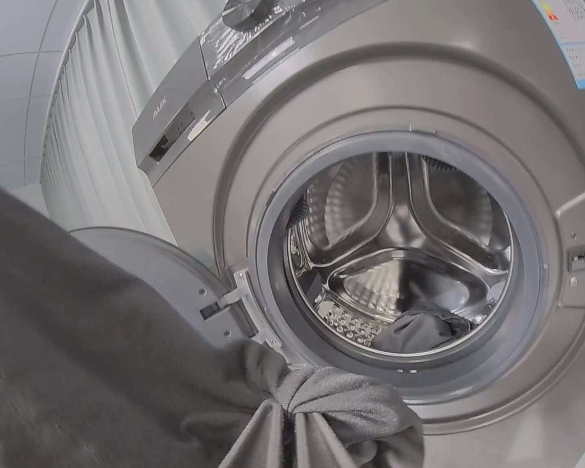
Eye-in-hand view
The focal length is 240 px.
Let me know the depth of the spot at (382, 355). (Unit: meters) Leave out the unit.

0.335

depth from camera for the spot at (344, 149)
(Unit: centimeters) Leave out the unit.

21.4

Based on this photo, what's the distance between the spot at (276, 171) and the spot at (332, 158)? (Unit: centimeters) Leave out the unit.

6.8

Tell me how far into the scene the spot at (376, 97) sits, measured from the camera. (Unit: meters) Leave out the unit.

0.192

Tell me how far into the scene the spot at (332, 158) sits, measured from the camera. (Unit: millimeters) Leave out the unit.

223

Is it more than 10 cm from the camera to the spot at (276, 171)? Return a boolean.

True

